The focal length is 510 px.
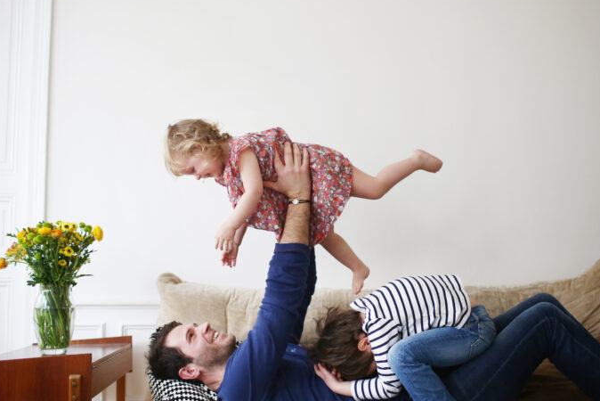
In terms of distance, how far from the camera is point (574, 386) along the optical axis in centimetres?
161

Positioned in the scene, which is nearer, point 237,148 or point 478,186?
point 237,148

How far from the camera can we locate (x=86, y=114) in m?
2.51

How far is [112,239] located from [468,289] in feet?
5.41

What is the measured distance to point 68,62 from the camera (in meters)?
2.53

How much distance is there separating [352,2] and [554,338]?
187 cm

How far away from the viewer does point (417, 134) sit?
99.1 inches

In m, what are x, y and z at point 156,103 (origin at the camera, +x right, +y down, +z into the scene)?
(-0.70, -0.47, 2.52)

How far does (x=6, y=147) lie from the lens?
2497 millimetres

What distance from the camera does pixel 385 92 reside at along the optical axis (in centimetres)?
254

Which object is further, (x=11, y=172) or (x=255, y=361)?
(x=11, y=172)

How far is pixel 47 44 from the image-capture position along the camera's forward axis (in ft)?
8.26

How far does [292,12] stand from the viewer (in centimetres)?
257

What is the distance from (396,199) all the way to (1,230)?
1890mm

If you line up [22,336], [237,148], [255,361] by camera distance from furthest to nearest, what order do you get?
[22,336] → [237,148] → [255,361]

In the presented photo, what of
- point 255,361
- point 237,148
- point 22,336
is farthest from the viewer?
point 22,336

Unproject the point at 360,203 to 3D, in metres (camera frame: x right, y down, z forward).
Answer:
(0.30, 0.02, 2.46)

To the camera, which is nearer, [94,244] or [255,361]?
[255,361]

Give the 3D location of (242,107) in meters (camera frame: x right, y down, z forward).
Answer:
(-0.28, -0.46, 2.52)

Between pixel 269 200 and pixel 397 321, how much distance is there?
582mm

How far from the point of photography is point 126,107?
8.27ft

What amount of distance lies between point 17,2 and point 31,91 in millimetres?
448

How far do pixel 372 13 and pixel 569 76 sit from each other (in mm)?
1060
